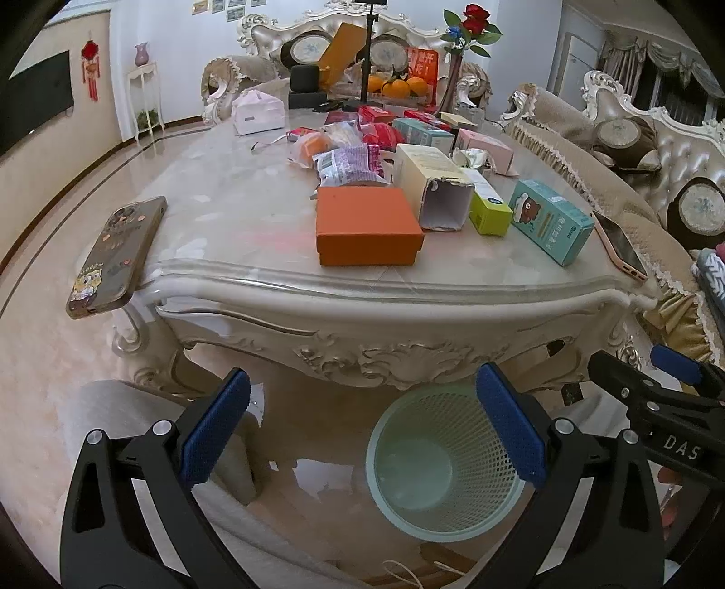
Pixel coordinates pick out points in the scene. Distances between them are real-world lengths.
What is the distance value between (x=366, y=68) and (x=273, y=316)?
65.4 cm

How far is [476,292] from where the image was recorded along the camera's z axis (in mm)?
192

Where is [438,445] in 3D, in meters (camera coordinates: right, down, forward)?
(0.166, 0.329, 0.528)

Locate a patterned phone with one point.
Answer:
(116, 258)

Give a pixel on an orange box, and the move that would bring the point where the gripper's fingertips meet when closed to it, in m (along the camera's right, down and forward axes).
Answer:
(367,231), offset (0.003, -0.075, 0.046)

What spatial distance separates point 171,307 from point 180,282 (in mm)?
94

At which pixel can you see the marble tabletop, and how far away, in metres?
(236,200), 0.251 metres

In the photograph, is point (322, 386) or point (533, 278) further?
point (322, 386)

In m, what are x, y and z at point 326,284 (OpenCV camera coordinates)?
(-0.025, -0.006, 0.186)

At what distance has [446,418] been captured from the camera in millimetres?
437

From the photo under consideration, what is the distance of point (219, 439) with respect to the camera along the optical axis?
7.6cm

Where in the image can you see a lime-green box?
[487, 209]

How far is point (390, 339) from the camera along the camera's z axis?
0.863 feet

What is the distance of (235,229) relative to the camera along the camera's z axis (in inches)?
8.55

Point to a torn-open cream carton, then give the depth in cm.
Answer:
(435, 190), 20.7 cm

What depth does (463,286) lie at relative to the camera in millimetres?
193

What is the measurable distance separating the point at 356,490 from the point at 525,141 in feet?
4.945

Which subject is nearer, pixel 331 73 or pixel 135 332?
pixel 135 332

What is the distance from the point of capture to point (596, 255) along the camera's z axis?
24.9cm

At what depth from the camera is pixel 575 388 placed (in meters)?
0.626

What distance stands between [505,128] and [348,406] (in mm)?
1563

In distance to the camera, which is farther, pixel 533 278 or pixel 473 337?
pixel 473 337
